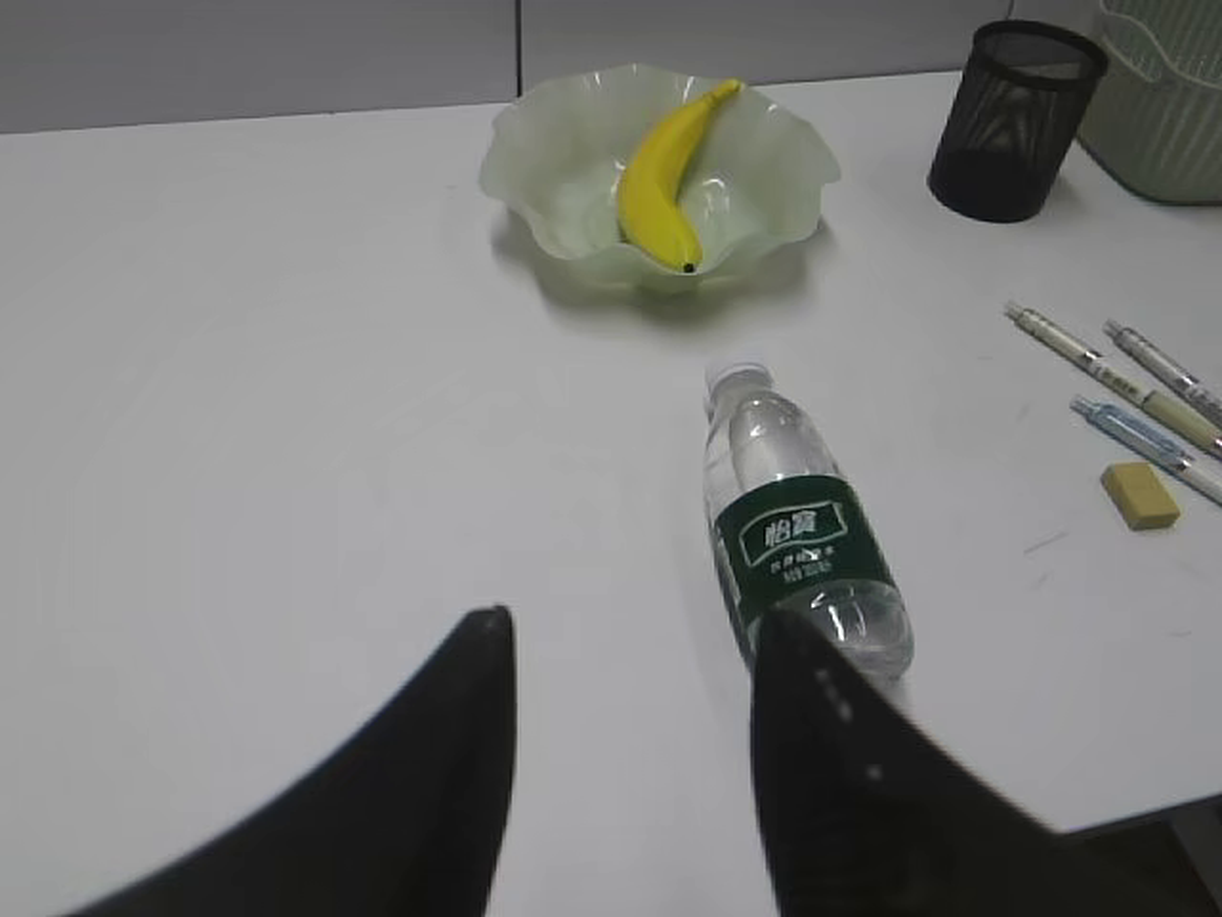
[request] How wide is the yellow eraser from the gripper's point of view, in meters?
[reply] 0.024 m
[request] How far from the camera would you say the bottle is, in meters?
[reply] 0.379 m
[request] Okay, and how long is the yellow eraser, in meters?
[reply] 0.034 m
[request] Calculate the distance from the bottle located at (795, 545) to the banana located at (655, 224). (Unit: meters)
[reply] 0.223 m
